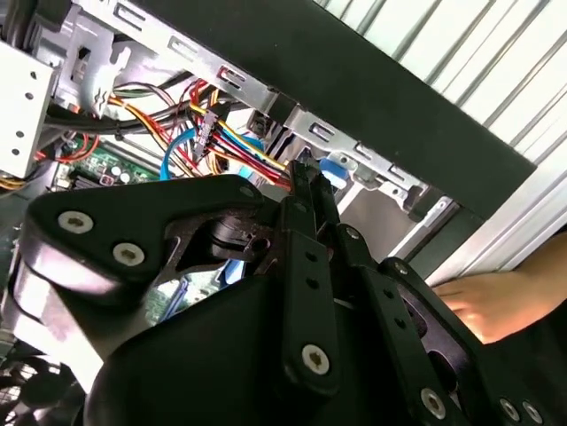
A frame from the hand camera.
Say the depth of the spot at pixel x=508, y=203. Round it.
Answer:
39 centimetres
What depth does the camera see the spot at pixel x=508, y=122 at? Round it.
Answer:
35 centimetres
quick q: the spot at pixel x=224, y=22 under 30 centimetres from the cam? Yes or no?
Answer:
yes
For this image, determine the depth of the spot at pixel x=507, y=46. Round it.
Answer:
31 centimetres
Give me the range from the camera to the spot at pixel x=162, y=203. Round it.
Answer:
9 centimetres
